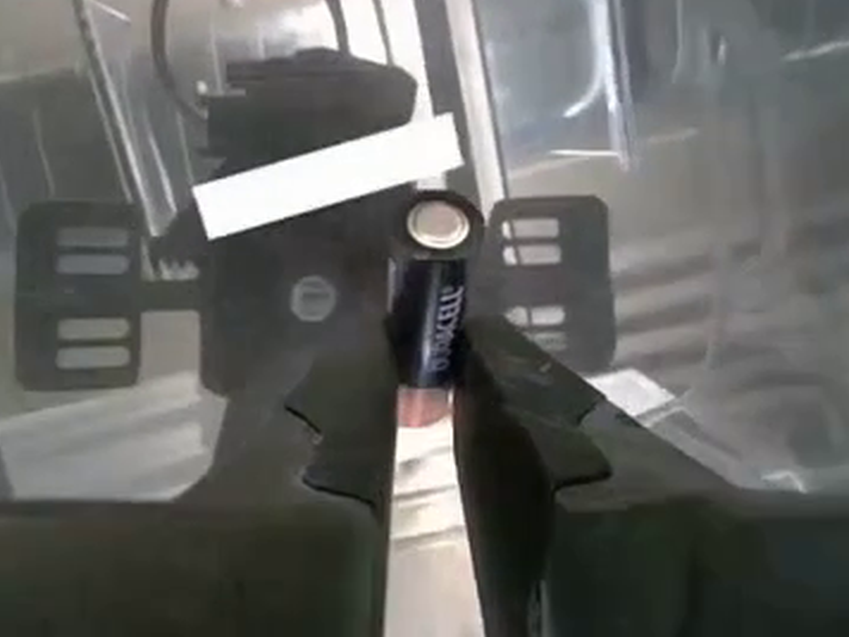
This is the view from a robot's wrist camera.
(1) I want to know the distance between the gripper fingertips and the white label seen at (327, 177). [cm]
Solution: My estimate: 3.0 cm.
